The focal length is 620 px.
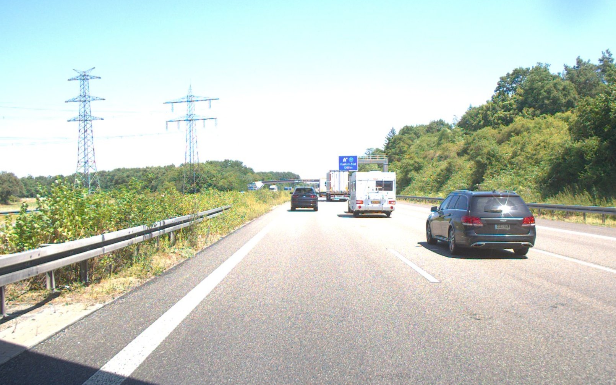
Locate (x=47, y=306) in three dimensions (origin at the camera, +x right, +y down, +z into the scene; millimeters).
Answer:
(-3297, 1375, 7917)

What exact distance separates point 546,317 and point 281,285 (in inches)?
166

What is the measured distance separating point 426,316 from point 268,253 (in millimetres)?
7918

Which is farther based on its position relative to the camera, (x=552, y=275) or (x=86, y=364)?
(x=552, y=275)

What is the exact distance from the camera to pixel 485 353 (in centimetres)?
589

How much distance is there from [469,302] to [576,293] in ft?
6.19

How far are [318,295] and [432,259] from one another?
17.4 feet

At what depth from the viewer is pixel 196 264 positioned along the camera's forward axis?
1284cm

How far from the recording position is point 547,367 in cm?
532

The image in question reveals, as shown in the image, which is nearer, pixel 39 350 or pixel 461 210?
pixel 39 350

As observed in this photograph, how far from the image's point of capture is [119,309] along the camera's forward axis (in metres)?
7.94

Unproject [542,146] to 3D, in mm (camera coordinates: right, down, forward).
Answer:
(20292, -3816, 52755)

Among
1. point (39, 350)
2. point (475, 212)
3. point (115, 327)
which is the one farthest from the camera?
point (475, 212)

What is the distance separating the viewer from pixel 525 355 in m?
5.74

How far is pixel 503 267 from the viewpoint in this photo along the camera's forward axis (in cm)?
1203

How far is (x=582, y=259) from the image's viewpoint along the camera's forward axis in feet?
43.5

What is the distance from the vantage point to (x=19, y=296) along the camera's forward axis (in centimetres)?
834

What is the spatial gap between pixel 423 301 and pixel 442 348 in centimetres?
242

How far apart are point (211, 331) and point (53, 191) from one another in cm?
379

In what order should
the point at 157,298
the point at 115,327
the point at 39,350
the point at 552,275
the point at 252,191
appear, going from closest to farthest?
1. the point at 39,350
2. the point at 115,327
3. the point at 157,298
4. the point at 552,275
5. the point at 252,191

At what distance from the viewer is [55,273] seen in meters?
8.79

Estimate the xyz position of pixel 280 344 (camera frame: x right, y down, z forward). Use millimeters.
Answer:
(-267, 1426, 6085)

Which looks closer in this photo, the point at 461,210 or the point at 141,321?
the point at 141,321
